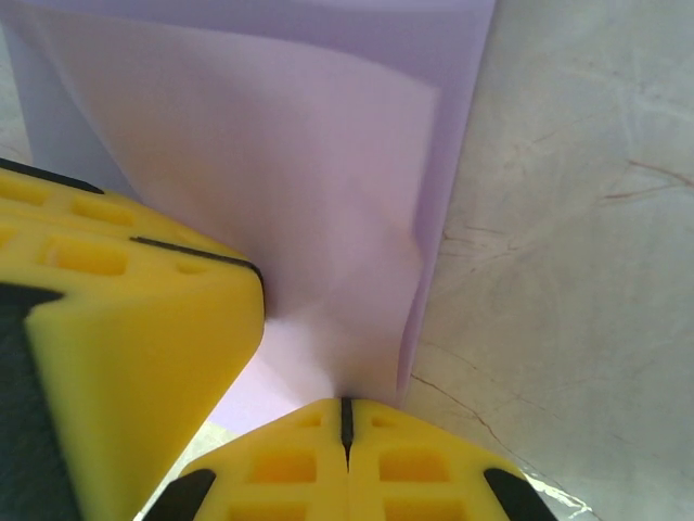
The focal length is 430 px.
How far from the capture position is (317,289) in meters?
0.084

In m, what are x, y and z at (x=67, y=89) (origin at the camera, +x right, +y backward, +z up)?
(-0.058, -0.089, 0.036)

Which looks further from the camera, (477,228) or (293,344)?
(293,344)

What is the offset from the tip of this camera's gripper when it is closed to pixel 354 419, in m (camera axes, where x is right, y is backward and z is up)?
(0.001, 0.013, 0.006)

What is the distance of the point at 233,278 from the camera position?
69 millimetres

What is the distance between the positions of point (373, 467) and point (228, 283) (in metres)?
0.036

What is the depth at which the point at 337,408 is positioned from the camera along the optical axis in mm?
84

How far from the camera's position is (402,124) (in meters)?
0.065

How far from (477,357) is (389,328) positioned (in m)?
0.017

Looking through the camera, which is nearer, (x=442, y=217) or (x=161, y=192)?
(x=442, y=217)

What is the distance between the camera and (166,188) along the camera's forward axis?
8.9 cm

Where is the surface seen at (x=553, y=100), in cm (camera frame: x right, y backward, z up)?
(2.8, -5.6, 2.1)

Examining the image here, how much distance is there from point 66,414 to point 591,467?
0.083 meters

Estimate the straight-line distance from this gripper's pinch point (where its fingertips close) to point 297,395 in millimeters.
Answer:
13

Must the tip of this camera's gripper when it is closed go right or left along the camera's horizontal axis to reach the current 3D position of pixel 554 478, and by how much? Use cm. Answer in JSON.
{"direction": "right", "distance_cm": 3.9}

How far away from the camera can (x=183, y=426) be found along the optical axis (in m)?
0.063

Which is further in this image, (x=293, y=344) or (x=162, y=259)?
(x=293, y=344)

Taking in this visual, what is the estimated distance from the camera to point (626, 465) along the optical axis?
2.87 inches

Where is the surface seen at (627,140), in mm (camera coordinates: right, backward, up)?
(37, -55, 16)

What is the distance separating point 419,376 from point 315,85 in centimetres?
5.6

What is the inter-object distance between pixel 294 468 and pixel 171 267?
3.9cm

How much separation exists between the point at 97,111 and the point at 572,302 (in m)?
0.097

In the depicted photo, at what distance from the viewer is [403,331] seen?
0.262 feet

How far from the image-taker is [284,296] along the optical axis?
88 mm
